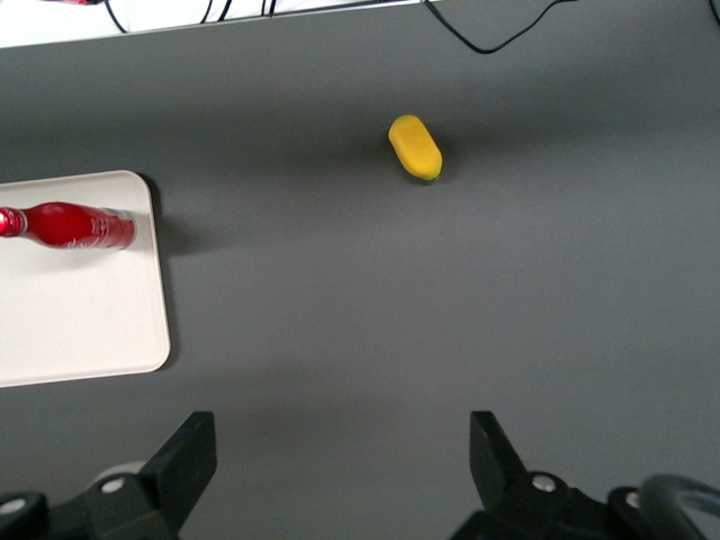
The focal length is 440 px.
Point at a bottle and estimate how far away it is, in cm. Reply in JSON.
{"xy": [63, 225], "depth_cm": 44.5}
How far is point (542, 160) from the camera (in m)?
0.56
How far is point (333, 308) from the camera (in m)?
0.57
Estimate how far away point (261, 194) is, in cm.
56.6
